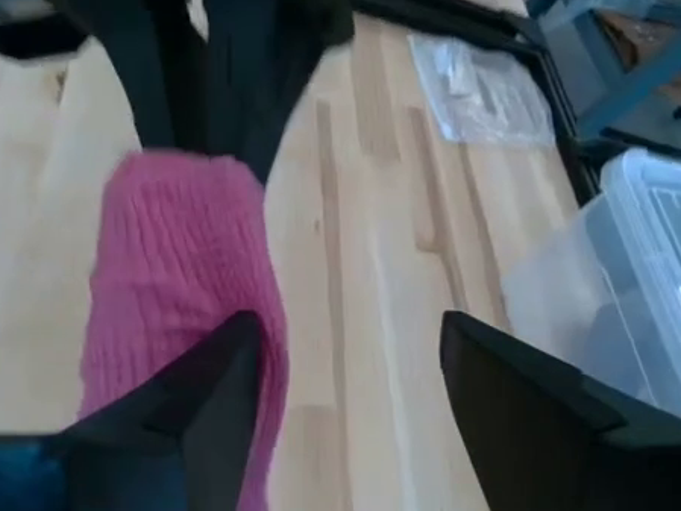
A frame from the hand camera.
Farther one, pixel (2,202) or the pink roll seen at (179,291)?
Pixel (2,202).
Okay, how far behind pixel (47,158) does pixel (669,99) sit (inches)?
50.0in.
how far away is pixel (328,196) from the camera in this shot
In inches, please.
17.1in.
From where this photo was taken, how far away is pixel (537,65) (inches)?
26.2in.
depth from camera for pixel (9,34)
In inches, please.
6.3in.
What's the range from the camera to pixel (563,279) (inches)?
15.8in.
